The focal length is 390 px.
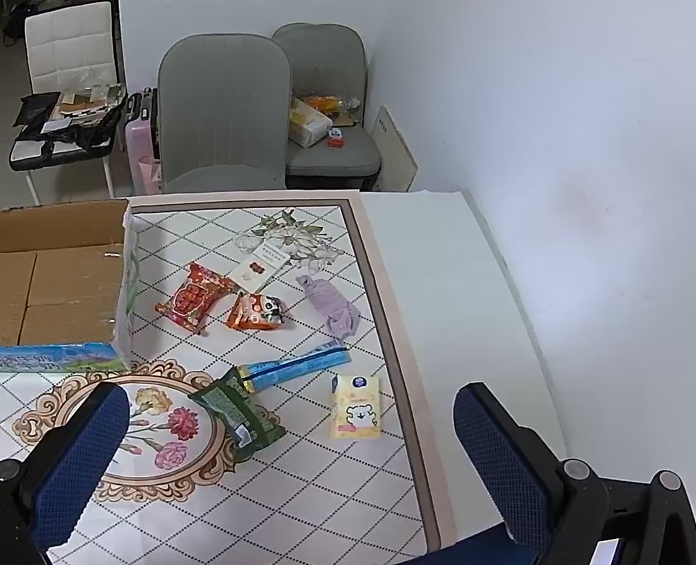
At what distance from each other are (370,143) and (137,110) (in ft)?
2.842

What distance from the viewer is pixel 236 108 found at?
1000 millimetres

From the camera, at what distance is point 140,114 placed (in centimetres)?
111.6

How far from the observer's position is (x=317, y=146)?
4.295 ft

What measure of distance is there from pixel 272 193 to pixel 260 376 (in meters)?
0.381

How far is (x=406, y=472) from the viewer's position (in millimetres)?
532

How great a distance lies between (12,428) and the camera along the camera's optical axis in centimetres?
38.1

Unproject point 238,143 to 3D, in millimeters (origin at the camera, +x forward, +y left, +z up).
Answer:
(1079, 320, 418)

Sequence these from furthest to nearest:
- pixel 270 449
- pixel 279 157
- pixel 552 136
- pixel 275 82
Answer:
1. pixel 279 157
2. pixel 275 82
3. pixel 552 136
4. pixel 270 449

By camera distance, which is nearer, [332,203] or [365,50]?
[332,203]

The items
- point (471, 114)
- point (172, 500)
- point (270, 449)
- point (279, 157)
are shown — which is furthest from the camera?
point (279, 157)

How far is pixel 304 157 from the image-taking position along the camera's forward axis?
4.148 ft

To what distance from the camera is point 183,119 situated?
96.1 cm

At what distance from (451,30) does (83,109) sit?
4.262 feet

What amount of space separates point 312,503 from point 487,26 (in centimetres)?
100.8

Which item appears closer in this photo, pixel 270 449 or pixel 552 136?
pixel 270 449

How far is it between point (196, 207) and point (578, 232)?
0.707m

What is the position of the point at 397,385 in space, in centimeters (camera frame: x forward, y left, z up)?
(60.2, -8.2, -16.2)

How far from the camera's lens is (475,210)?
2.972 feet

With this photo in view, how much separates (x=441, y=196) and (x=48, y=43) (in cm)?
154.4

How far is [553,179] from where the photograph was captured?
2.153ft

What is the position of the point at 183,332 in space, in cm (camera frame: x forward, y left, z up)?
(55.1, 24.8, -7.7)

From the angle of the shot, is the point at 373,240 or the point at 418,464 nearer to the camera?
the point at 418,464
